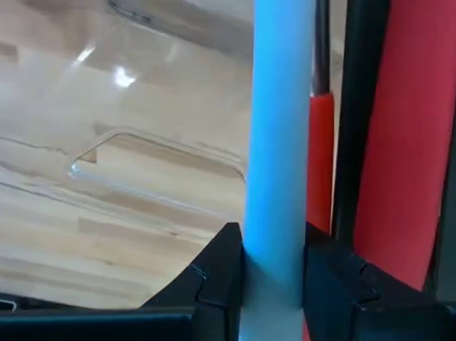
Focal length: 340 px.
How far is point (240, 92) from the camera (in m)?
0.201
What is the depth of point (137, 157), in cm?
24.9
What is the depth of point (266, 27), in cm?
8.2
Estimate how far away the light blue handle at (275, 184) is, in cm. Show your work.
Real span ≈ 1.5 cm
Edges: (246, 184), (305, 186)
Span in pixels = √((305 − 246)² + (186 − 184)²) = 59 px
Distance = focal length × real span ÷ span in pixels = 340 × 1.5 ÷ 59 = 8.6 cm
